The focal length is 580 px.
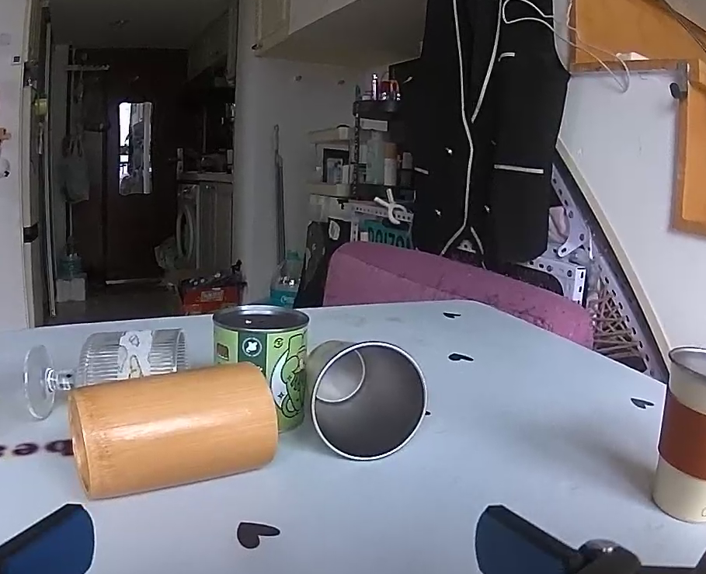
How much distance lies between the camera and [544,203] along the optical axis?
1004 mm

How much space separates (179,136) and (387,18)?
302.0cm

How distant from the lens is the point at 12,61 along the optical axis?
2.06 m

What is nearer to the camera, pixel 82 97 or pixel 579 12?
pixel 579 12

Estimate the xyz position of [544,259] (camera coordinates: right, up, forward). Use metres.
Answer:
(0.349, 0.056, 1.018)

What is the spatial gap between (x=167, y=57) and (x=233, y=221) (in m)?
1.98

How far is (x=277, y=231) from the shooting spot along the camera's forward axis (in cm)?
261.9

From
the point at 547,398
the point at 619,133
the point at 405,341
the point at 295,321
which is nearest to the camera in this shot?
the point at 295,321

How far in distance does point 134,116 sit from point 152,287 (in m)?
1.36

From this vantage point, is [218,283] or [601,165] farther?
[218,283]

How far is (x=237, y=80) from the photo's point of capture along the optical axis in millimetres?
2759

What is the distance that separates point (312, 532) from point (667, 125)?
2.544 ft

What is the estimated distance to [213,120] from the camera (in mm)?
4129

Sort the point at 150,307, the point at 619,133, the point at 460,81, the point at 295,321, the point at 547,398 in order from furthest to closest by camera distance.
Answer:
the point at 150,307 → the point at 460,81 → the point at 619,133 → the point at 547,398 → the point at 295,321

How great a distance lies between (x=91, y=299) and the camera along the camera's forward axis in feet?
12.10

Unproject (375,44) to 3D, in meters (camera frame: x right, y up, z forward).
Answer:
(0.104, 0.927, 2.079)

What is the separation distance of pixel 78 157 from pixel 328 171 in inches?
106.17

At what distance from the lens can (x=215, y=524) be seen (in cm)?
30.0

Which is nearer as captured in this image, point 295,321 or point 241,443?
point 241,443

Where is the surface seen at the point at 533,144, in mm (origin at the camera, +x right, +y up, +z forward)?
(324, 259, 984)

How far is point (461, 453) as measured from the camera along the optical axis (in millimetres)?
412

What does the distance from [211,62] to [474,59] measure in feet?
9.76

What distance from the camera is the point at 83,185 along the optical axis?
3811 mm
